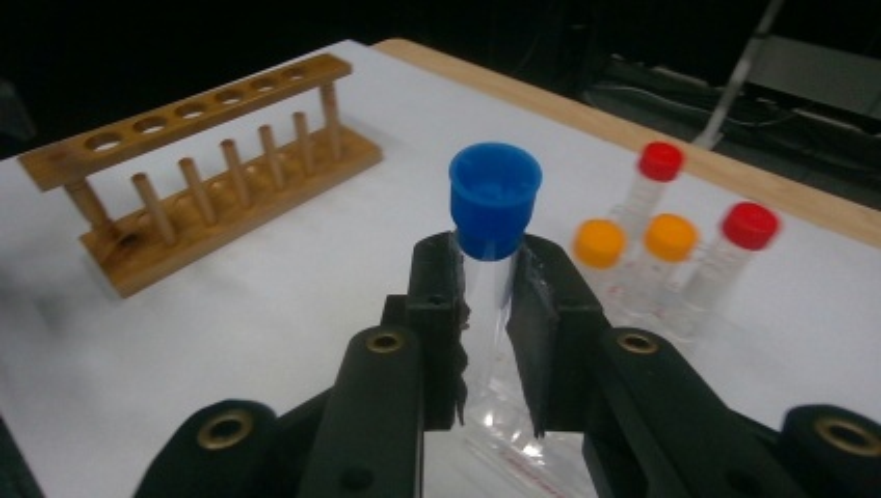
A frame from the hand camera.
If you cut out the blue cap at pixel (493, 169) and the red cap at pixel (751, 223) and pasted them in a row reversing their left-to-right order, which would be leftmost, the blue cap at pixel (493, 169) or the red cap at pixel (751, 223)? the red cap
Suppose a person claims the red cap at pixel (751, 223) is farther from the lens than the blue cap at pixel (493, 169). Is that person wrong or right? right
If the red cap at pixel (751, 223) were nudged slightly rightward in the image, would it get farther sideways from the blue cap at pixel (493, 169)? yes
